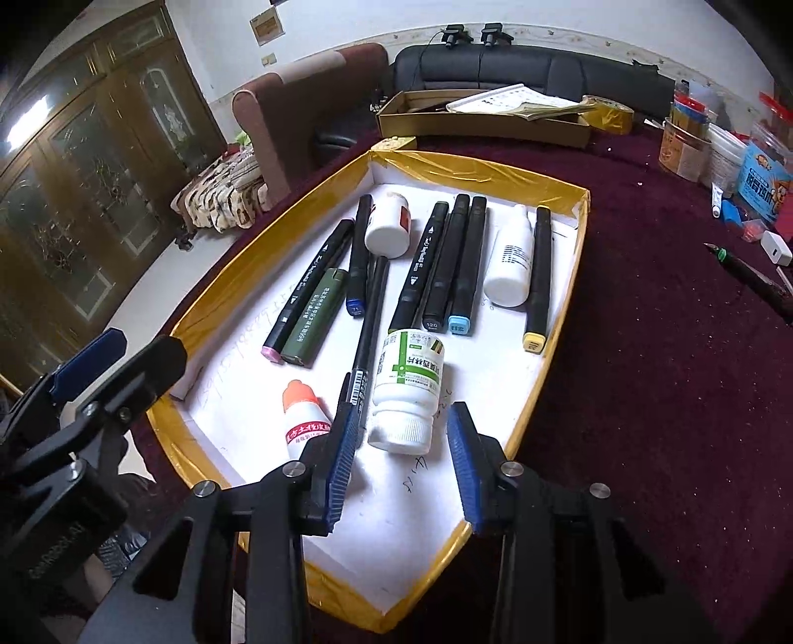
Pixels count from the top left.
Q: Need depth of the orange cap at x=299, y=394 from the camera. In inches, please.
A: ~6.4 in
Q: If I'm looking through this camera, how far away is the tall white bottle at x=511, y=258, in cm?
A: ~17.6 cm
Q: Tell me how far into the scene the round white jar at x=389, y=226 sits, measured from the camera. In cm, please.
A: ~21.0 cm
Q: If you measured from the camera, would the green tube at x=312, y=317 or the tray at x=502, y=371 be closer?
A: The tray
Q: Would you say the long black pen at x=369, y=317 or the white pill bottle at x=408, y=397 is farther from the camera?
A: The long black pen
